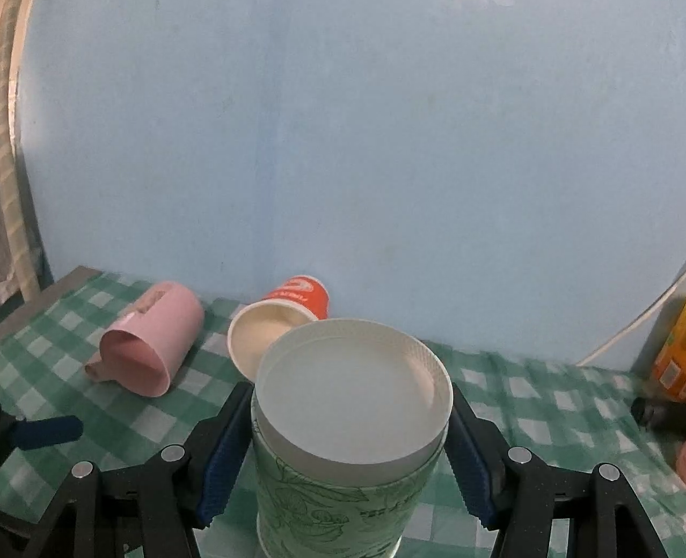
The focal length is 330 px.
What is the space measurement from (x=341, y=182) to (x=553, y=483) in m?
0.303

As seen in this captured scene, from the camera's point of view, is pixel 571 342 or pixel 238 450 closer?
pixel 238 450

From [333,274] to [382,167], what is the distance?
127 millimetres

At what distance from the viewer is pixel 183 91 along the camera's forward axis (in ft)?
0.982

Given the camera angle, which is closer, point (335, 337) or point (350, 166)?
point (335, 337)

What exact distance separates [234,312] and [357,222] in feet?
0.586

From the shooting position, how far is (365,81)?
27.0cm

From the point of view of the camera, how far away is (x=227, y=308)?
0.383 meters

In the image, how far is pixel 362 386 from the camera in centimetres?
9.4

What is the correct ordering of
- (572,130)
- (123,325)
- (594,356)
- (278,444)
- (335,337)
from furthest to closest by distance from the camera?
(594,356) > (572,130) > (123,325) > (335,337) > (278,444)

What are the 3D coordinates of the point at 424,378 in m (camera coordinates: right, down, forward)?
(0.025, 0.031, 0.097)

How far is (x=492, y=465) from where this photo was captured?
0.066 metres

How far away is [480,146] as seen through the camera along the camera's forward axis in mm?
275

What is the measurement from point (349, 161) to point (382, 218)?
0.066m

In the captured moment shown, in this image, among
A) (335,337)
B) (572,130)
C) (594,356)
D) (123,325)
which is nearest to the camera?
(335,337)

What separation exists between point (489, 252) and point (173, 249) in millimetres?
378

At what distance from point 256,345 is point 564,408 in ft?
1.069

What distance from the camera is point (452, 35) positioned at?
23.3 cm

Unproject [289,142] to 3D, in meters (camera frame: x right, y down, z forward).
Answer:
(-0.053, -0.137, 0.309)

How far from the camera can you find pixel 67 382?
23.2cm

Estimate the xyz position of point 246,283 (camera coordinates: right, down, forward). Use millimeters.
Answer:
(-117, 4, 388)

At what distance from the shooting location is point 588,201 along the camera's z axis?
0.875 ft
